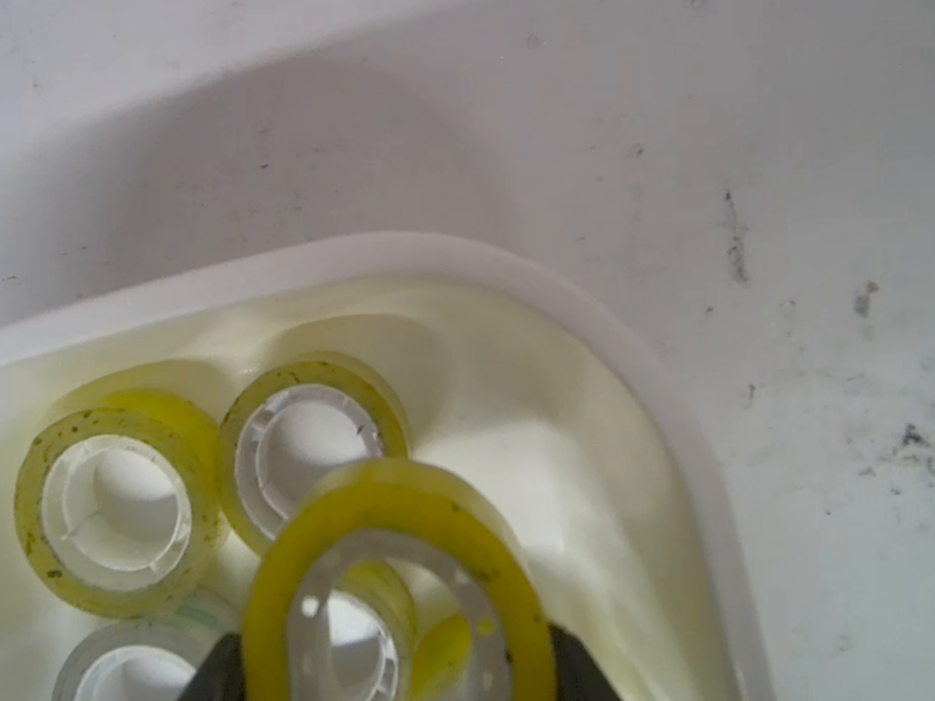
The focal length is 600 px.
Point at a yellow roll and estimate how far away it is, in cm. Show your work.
Location: (117, 558)
Endpoints: (109, 397), (125, 617)
Span in pixels = √((125 - 109)² + (617 - 397)²) = 221 px
Actual span ≈ 4.9 cm
Depth = focal length × actual span / span in pixels = 600 × 4.9 / 221 = 13.3 cm
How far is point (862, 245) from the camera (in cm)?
14.6
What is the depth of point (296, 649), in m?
0.08
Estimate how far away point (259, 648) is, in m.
0.08
